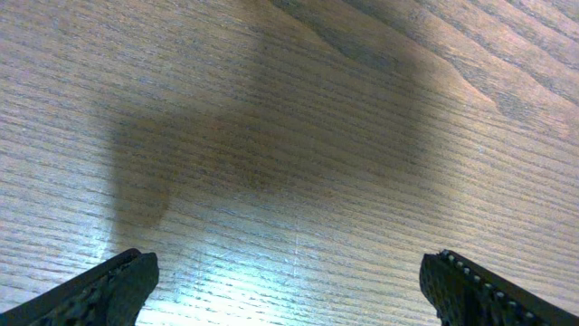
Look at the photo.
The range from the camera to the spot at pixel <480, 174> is 14 cm.
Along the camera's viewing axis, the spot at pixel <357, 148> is 13 cm out.
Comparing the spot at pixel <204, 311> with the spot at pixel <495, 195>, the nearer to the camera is the spot at pixel <204, 311>.
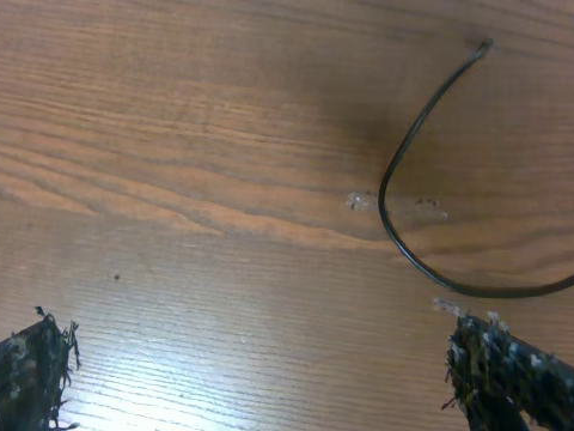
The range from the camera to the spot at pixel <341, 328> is 31 cm.
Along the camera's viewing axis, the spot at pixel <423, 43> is 35 cm out.
